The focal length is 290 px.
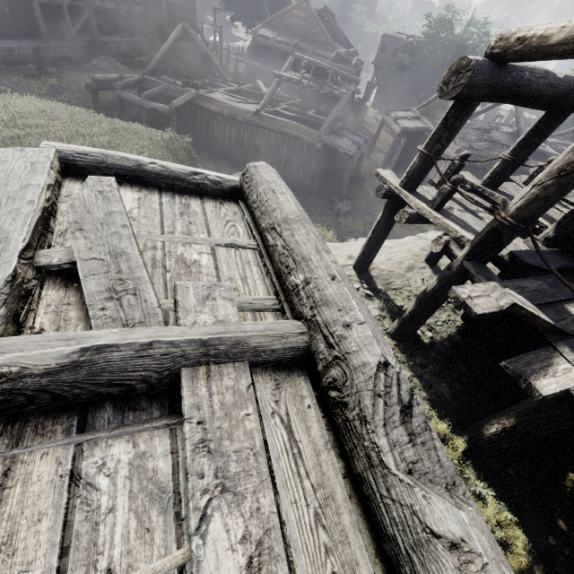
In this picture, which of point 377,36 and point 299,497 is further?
point 377,36

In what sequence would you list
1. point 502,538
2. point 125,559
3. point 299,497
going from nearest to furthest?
point 125,559, point 299,497, point 502,538

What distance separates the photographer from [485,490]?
4.56 meters

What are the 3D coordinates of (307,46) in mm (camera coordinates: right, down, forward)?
(2124, -25342, 30203)

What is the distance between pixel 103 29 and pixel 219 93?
19.1m

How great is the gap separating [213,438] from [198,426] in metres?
0.09

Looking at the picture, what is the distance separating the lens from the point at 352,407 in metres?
1.64

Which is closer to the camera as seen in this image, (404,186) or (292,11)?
(404,186)

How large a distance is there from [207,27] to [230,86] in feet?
186

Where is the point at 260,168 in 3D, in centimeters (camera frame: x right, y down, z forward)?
(-30, -134, 323)

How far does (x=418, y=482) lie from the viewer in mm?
1384

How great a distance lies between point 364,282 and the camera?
776 centimetres

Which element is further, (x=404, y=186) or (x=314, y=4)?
(x=314, y=4)

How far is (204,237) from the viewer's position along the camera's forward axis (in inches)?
108

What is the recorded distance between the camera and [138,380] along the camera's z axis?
1.54m

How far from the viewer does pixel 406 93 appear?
118 ft

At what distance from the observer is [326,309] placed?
6.45 ft

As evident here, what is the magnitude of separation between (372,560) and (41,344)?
1958 millimetres

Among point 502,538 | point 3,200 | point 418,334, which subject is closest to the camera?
point 3,200

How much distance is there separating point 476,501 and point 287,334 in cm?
484

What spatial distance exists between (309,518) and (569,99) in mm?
7778

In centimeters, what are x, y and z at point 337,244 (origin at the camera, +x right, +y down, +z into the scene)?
(190, -160, 1077)

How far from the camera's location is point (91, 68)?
2522 cm
